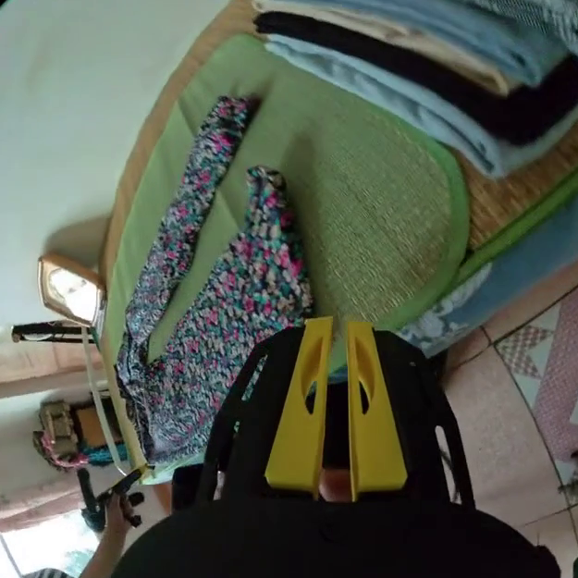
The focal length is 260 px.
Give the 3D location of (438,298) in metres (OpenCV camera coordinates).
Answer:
(0.091, 0.003, 0.142)

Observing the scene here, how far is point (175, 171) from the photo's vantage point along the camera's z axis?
0.439 m

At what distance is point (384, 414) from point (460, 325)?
106 mm

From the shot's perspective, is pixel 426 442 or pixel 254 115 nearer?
pixel 426 442

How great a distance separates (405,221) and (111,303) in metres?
0.953

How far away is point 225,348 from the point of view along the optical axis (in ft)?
1.003

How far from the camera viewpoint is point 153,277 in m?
0.491

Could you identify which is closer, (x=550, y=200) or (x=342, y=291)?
(x=550, y=200)

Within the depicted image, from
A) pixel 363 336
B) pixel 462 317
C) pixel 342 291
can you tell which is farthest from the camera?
pixel 342 291

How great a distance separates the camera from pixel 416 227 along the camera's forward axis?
15.5cm

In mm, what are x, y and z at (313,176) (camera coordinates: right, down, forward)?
(19, -99, 220)

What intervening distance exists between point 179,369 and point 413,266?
0.389m

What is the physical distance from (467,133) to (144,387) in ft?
2.273

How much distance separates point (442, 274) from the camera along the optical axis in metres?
0.141

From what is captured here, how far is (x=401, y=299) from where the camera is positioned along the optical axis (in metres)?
0.160

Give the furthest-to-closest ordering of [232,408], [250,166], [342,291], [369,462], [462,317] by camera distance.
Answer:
[250,166], [342,291], [462,317], [232,408], [369,462]

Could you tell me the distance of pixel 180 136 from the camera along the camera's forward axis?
0.440 meters

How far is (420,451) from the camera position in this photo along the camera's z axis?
5.4cm

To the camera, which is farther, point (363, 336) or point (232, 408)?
point (363, 336)

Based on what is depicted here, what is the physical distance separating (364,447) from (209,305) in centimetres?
30.1

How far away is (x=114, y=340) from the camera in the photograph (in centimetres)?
80.3

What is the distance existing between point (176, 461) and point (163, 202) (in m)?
0.514

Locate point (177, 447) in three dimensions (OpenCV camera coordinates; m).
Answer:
(-0.241, 0.305, 0.445)
